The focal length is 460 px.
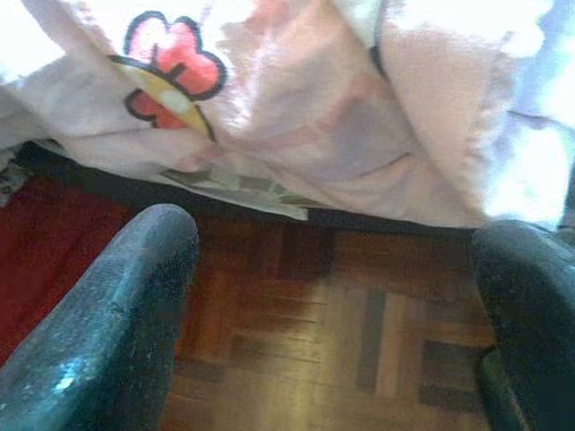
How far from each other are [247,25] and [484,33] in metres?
0.121

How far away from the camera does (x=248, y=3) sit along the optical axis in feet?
0.703

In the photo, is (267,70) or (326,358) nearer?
(267,70)

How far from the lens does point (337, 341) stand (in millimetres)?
594

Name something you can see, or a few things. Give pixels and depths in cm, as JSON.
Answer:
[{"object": "floor", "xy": [326, 393], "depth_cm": 58.4}]

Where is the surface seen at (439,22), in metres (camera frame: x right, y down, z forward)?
(0.046, -0.059, 0.137)

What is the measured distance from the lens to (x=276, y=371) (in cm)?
61.0

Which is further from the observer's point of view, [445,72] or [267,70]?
[267,70]

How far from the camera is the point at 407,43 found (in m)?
0.146

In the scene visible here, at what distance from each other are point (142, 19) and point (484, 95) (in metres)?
0.179

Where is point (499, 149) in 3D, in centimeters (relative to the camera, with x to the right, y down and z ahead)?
(7.5, -2.3, 15.9)

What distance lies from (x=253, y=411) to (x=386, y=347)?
0.639 feet

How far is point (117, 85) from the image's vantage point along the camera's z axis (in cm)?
26.8

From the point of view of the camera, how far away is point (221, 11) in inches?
8.75

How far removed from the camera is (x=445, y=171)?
0.155 m

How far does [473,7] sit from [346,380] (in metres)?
0.525

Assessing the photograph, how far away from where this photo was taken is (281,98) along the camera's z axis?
216 mm

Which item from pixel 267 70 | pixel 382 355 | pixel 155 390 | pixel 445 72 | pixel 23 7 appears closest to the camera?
pixel 155 390
